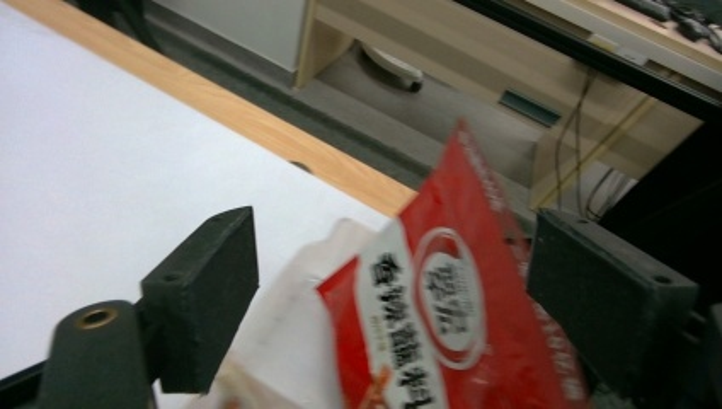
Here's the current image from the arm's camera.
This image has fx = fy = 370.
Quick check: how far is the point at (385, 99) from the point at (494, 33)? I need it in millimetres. My estimate is 654 millimetres.
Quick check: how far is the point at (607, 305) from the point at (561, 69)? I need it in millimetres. My estimate is 1351 millimetres.
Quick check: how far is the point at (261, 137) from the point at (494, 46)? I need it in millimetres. My estimate is 1023 millimetres.
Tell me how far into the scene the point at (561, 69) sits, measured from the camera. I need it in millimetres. The depth is 1189 millimetres.
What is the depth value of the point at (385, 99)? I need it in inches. Maybe 69.7 inches.
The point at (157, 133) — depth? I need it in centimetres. Looks like 43.7 centimetres.
